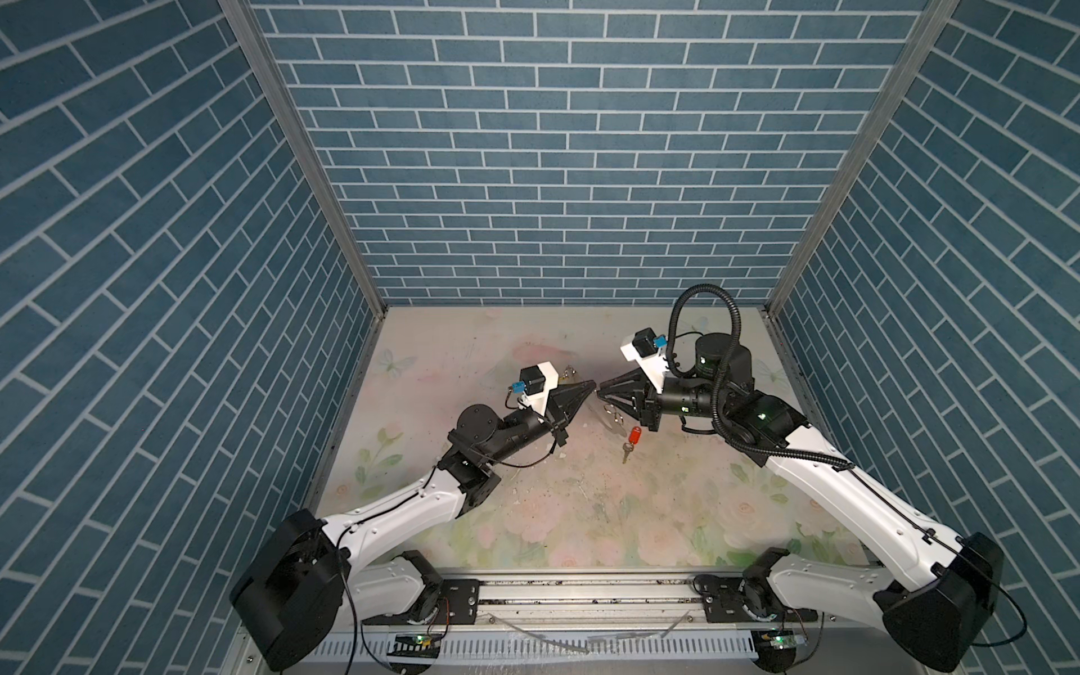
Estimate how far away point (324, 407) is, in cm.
98.9
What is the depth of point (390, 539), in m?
0.489
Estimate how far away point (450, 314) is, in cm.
122.0
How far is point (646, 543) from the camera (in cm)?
82.4
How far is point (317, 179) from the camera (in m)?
0.927
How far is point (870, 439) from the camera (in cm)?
88.9
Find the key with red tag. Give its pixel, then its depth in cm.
(634, 437), 96.6 cm
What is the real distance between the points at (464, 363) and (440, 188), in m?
0.440
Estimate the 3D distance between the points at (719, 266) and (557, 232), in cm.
47.2
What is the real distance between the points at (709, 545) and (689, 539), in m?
0.039
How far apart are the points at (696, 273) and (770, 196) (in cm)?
26.9
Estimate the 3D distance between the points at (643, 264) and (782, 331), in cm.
48.4
